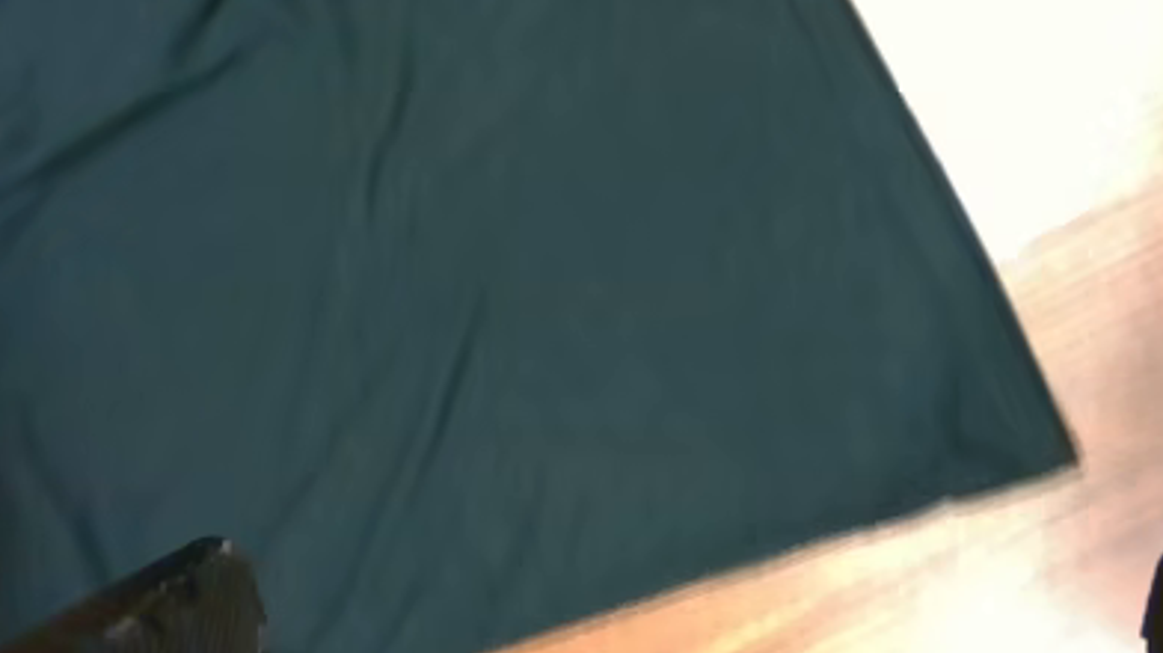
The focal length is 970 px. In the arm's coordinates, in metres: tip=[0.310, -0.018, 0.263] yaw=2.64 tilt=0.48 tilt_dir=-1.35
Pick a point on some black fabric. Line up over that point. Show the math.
Black fabric: at (396, 247)
Spot straight below the gripper: (945, 285)
Gap right in the picture ≈ -0.241 m
Gap up in the picture ≈ 0.006 m
Picture right, in the arm's axes = (cos(yaw), sin(yaw)) = (cos(2.64), sin(2.64)) = (-0.877, 0.481)
Picture up, in the arm's axes = (-sin(yaw), cos(yaw)) = (-0.481, -0.877)
Move = gap right * picture right + gap up * picture up = -0.241 * (-0.877, 0.481) + 0.006 * (-0.481, -0.877) = (0.208, -0.121) m
New position = tip + move = (0.310, -0.018) + (0.208, -0.121) = (0.518, -0.139) m
Length of the move = sqrt(0.208^2 + (-0.121)^2) = 0.241 m
Lined up to begin with (within 0.02 m)? 0.241 >= 0.02, so no
